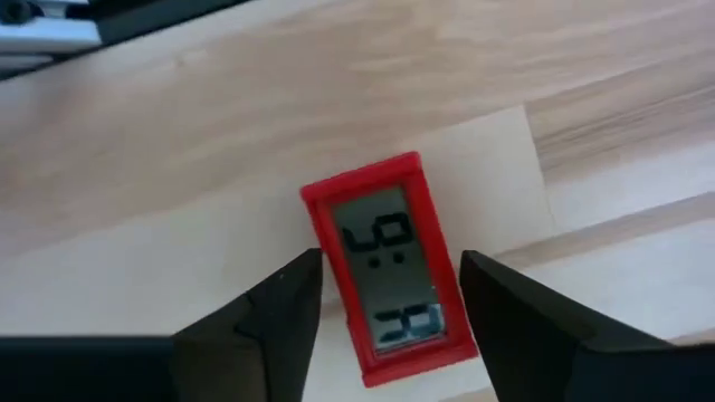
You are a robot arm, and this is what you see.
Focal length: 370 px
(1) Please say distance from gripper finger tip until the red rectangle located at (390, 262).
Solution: It's 1.1 centimeters.
